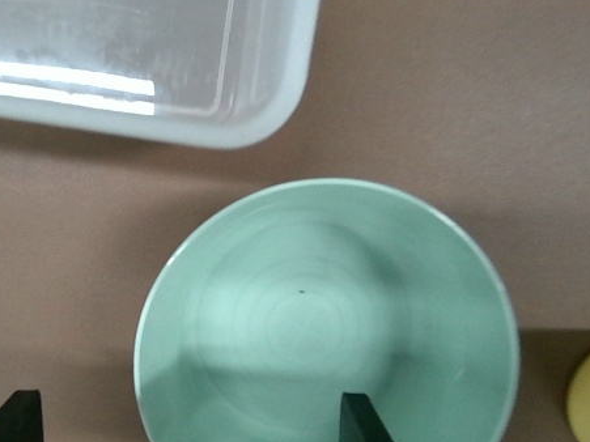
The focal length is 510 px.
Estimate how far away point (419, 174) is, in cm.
19.8
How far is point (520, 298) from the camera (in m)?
0.20
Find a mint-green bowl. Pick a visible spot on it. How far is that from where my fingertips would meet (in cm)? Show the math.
Where the fingertips would meet: at (190, 423), depth ≈ 16.4 cm
Mint-green bowl: at (325, 288), depth ≈ 20.0 cm
Forward = object depth − fingertip depth = 20.0 − 16.4 = 3.6 cm
Right of the fingertips ≈ 5.1 cm
Down from the fingertips ≈ -4.0 cm
Distance = √(forward² + right² + down²) = √(3.6² + 5.1² + (-4.0)²) = 7.4 cm
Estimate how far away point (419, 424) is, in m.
0.18
